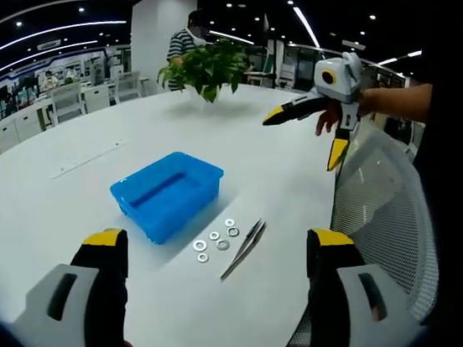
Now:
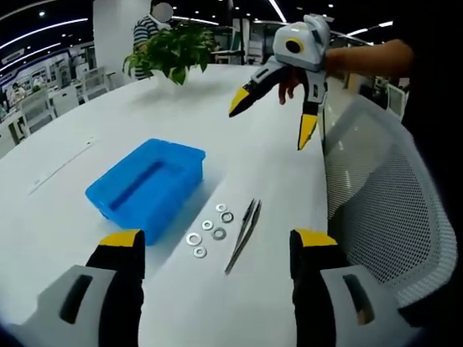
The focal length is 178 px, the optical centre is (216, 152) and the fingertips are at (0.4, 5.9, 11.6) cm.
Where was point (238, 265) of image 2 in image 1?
[235, 274]
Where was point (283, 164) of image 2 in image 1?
[296, 192]
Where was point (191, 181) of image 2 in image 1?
[207, 195]
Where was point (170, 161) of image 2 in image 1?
[191, 174]
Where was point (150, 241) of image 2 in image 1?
[161, 241]
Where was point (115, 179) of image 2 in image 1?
[139, 181]
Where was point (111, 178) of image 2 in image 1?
[137, 179]
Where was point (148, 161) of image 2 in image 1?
[172, 171]
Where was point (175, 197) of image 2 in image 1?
[190, 207]
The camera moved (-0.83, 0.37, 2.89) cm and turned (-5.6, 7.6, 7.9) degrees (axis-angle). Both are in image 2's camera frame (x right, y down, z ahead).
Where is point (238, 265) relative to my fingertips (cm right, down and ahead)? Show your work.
In image 1: (235, 274)
Lens distortion: too large to triangulate
Depth ~ 17.7 cm
Right of the camera ~ 2.6 cm
Down from the camera ~ 13.2 cm
Offset = (right, down, depth) - fingertips = (2.6, 13.2, 17.7) - (0.4, 5.9, 11.6) = (2.2, 7.3, 6.1) cm
Between the fingers? no
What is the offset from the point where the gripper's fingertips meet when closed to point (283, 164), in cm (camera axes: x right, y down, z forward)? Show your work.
In image 1: (296, 192)
Lens distortion: too large to triangulate
Depth ~ 33.3 cm
Right of the camera ~ 13.2 cm
Down from the camera ~ 2.3 cm
Offset = (right, down, depth) - fingertips = (13.2, 2.3, 33.3) - (0.4, 5.9, 11.6) = (12.8, -3.6, 21.7) cm
Between the fingers? no
